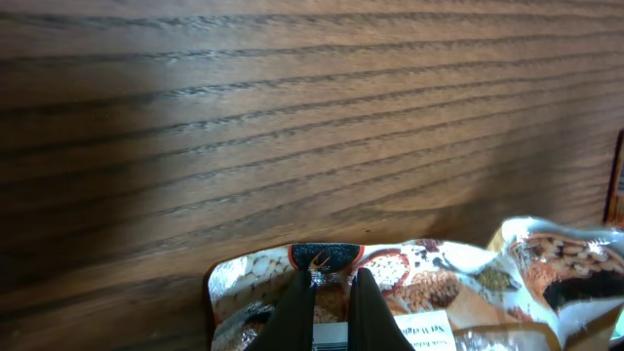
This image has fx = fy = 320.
Looking through the camera, point (407, 14) is about 103 millimetres away.
The camera sees point (483, 69) at a depth of 130 millimetres.
The range from the camera to point (475, 107) is 132 millimetres.
